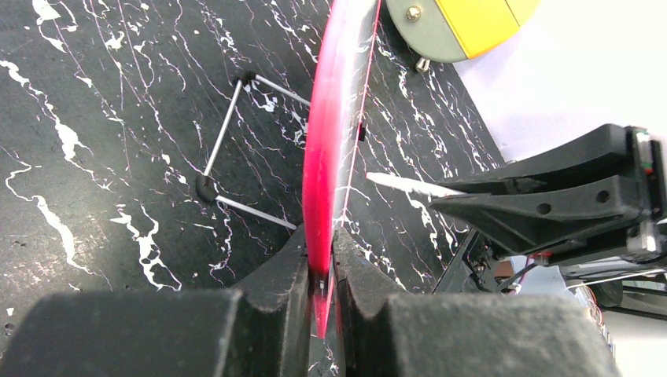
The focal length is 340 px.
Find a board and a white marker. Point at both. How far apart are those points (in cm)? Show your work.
Board: at (346, 51), depth: about 6.5 cm
White marker: at (408, 184), depth: about 26.7 cm
Gap in the image plane: about 6.4 cm
Depth gap = 26.7 - 6.5 = 20.2 cm
Total distance = sqrt(gap in the image plane^2 + depth gap^2) = sqrt(6.4^2 + 20.2^2) = 21.2 cm
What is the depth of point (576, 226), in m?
0.211
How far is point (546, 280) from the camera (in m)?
0.723
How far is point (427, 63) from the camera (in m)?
0.605
